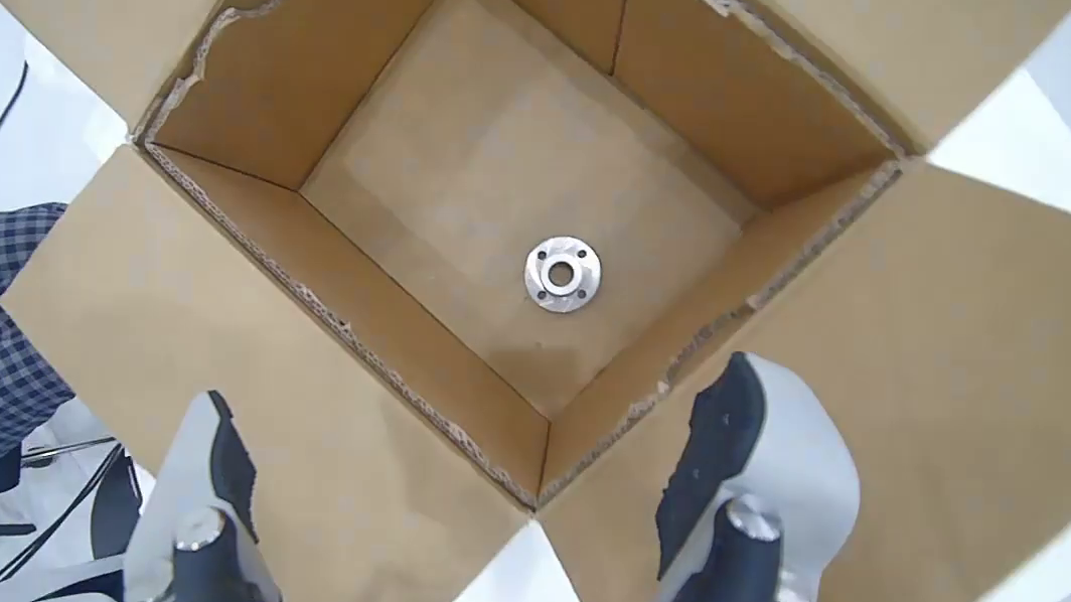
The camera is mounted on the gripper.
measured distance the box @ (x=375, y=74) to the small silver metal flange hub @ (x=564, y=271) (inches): 8.3
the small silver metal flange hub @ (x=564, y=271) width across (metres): 0.058
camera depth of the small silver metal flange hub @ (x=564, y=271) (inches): 14.5
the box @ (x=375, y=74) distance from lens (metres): 0.366
